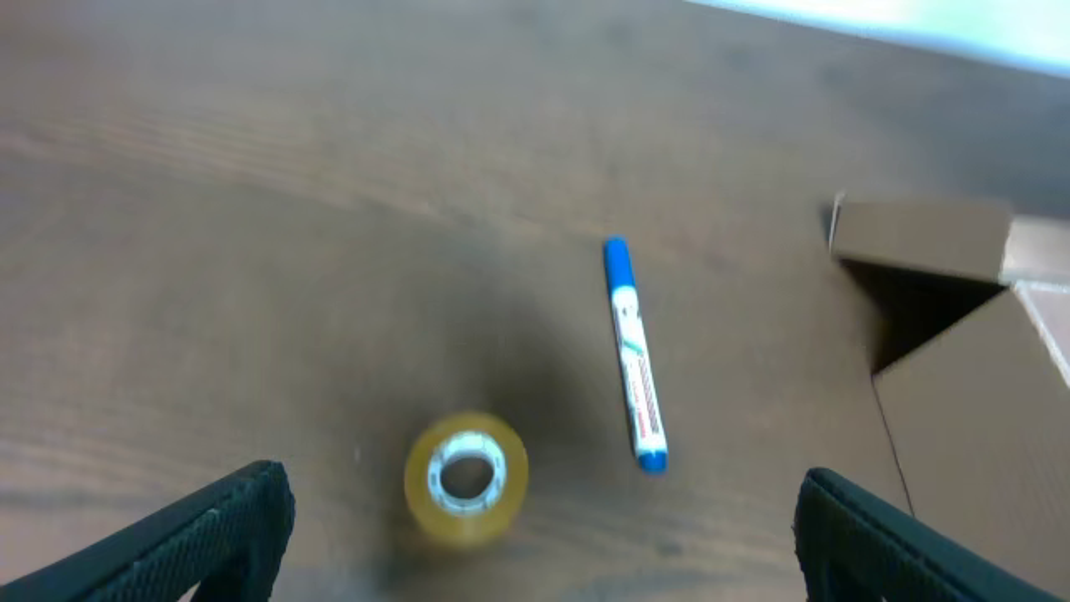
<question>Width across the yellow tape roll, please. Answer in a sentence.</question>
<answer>Measured across, the yellow tape roll comes to 5.4 centimeters.</answer>
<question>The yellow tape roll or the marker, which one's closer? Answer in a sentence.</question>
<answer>Of the marker and the yellow tape roll, the lower depth value goes to the yellow tape roll.</answer>
